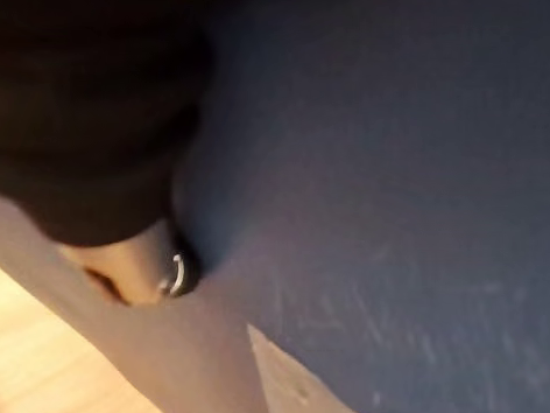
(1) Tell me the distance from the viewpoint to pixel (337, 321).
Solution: 7.8 cm
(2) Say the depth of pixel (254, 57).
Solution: 6.7 cm
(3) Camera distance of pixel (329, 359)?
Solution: 8.3 cm
